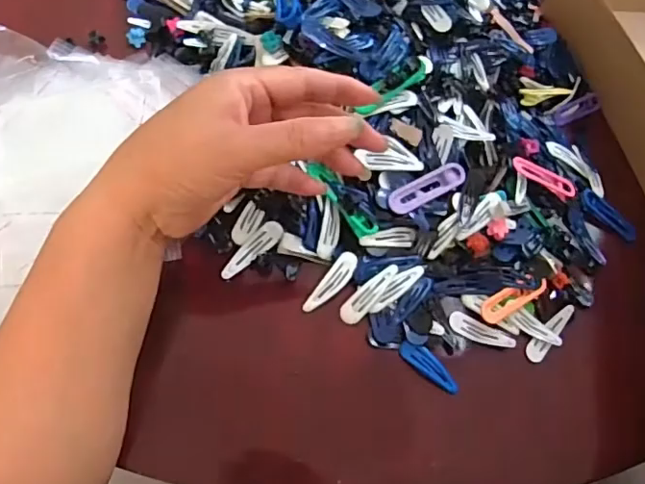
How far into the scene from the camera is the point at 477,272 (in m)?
0.386

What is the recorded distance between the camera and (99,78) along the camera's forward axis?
1.318 ft

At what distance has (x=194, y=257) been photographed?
1.214 feet

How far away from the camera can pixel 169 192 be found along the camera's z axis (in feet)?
0.891

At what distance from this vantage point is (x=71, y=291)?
266 millimetres

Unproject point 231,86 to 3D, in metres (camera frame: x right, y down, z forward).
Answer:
(-0.042, -0.078, 0.286)

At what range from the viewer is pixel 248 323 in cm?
36.4

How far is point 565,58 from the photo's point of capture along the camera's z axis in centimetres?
48.3

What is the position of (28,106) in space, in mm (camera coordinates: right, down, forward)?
(-206, -106, 386)

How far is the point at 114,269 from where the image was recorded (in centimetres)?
27.6

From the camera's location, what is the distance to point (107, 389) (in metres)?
0.283
